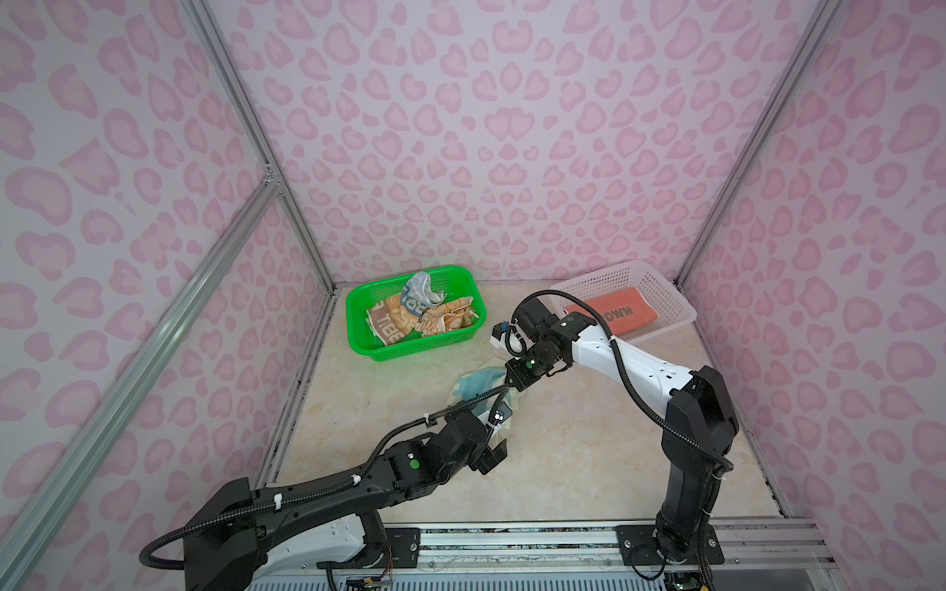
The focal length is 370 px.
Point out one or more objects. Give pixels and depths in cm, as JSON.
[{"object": "aluminium diagonal frame bar", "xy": [264, 199], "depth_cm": 87.2}]
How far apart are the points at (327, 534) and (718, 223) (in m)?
1.198
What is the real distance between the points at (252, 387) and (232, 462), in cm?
16.8
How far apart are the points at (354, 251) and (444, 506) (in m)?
0.788
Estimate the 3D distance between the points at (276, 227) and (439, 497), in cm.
80.4
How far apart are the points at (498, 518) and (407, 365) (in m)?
0.456
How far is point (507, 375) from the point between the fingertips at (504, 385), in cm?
11.1
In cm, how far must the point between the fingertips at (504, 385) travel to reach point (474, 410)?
14.0
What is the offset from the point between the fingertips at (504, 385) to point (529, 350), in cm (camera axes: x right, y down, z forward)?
4.4, -9.4, -12.4
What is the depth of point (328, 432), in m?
0.916
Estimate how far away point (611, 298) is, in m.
1.155
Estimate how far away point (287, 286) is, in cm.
104.5
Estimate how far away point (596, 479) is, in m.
0.839
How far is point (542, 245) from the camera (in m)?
1.151
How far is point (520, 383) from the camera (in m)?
0.751
